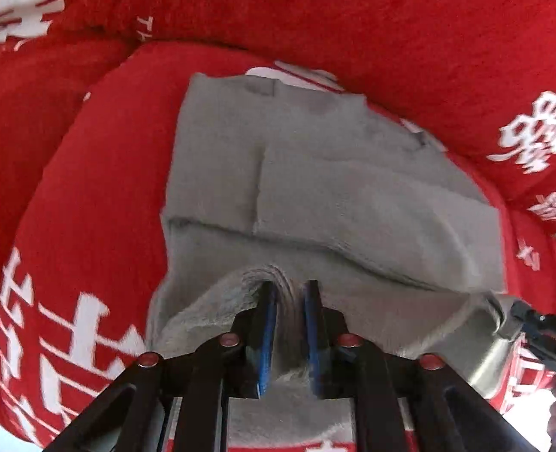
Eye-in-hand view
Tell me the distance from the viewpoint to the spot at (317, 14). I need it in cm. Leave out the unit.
20.0
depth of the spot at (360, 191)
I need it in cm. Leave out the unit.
21.9
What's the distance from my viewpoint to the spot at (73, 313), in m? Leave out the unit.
0.142
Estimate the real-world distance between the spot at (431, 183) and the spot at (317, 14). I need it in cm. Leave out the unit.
23.3
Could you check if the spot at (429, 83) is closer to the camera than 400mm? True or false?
True.
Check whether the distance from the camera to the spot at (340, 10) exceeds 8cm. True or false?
True.
